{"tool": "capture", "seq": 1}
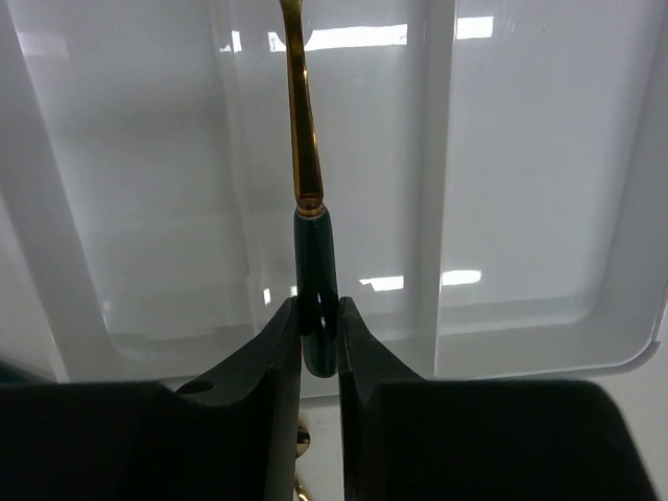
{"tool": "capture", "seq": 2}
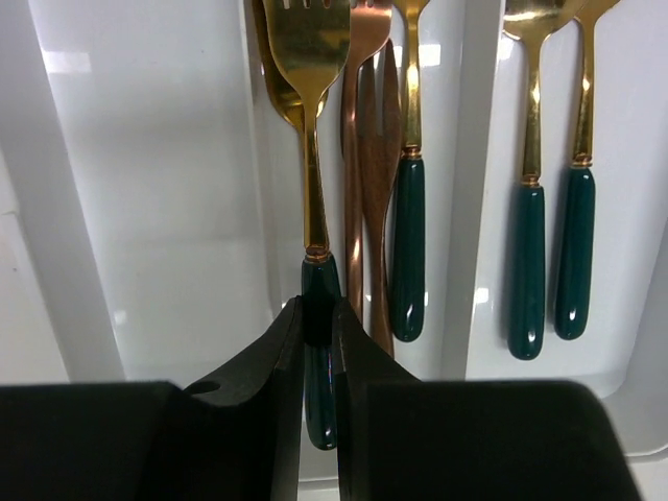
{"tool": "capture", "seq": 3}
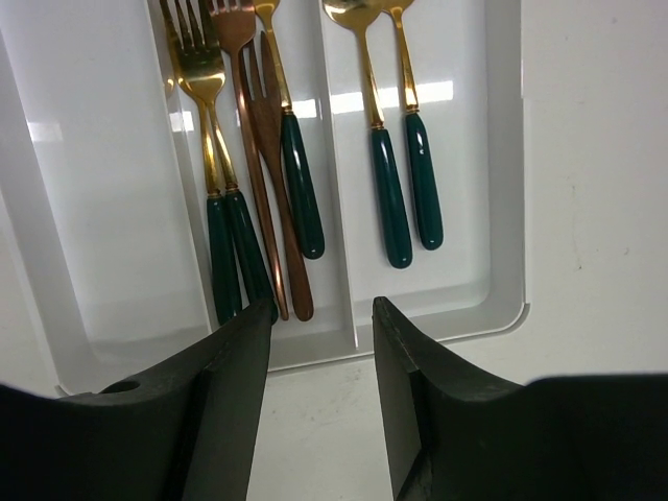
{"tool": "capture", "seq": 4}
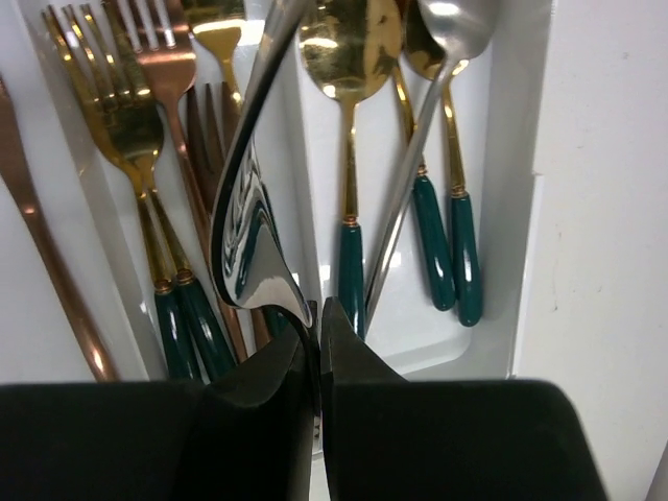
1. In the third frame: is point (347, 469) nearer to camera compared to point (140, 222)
Nope.
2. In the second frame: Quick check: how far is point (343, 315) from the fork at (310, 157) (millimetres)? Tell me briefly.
Somewhere around 58 mm.
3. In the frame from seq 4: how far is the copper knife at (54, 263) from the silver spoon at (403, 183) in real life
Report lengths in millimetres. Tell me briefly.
Close to 155 mm.
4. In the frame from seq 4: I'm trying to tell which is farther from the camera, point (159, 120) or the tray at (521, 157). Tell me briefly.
The tray at (521, 157), I'd say.
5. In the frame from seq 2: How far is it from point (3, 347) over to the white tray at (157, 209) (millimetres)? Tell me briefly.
Approximately 105 mm.
